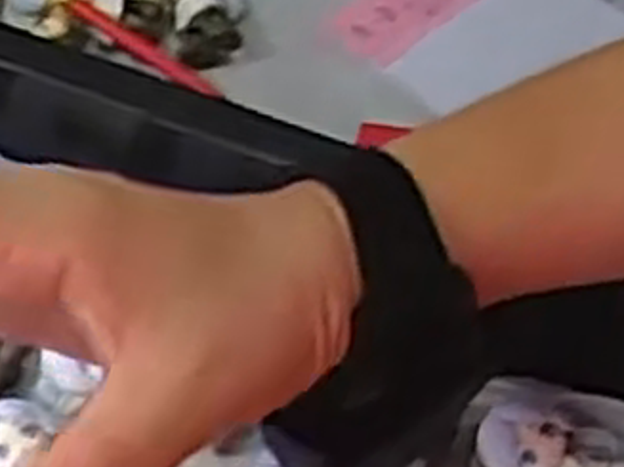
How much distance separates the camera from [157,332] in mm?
286

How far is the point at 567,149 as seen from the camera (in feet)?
1.168

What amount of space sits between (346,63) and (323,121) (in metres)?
0.024

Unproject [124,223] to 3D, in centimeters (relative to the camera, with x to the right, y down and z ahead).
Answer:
(-3.8, -0.2, 29.4)

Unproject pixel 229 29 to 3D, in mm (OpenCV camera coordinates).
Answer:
(-31, -77, 540)

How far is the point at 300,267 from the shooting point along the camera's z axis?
0.314 metres

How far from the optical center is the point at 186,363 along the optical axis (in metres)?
0.286

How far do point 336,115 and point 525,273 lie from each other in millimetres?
199

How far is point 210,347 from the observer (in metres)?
0.288

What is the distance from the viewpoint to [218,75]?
55.3 centimetres

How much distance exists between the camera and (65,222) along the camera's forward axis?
28.8 cm

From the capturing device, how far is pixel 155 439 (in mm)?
279

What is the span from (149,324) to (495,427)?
15.6 cm

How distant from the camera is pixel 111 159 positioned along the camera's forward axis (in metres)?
0.473

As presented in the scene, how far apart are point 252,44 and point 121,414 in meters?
0.292

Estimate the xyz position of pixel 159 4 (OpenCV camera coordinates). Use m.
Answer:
(-0.059, -0.088, 0.550)
